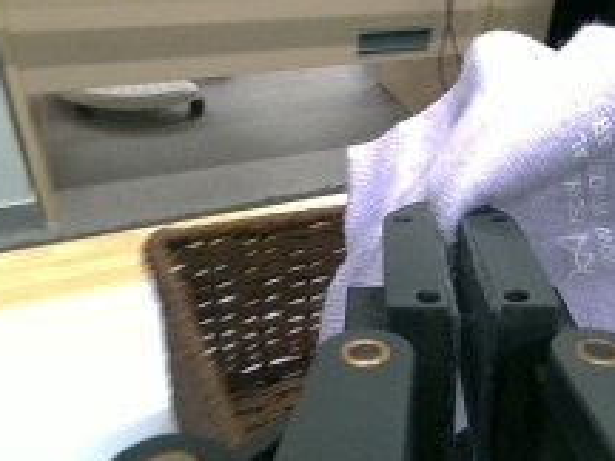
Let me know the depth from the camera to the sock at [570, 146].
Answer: 0.11 m.
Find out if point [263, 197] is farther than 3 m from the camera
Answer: Nope.
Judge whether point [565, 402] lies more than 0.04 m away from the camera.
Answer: Yep.
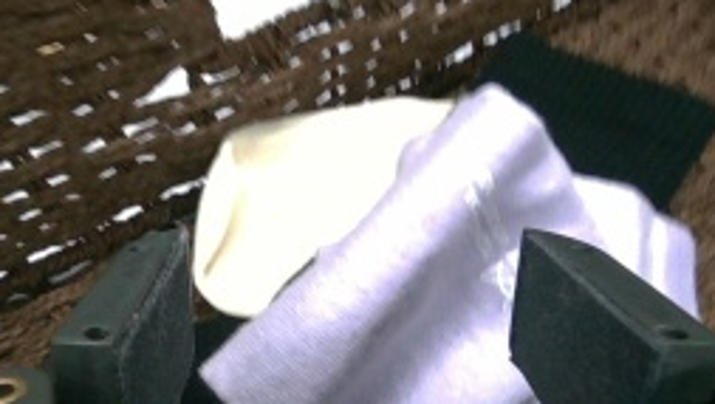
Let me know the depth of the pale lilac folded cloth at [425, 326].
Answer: 0.13 m.
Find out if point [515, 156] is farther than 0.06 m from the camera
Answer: Yep.
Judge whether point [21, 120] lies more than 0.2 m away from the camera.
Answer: Nope.
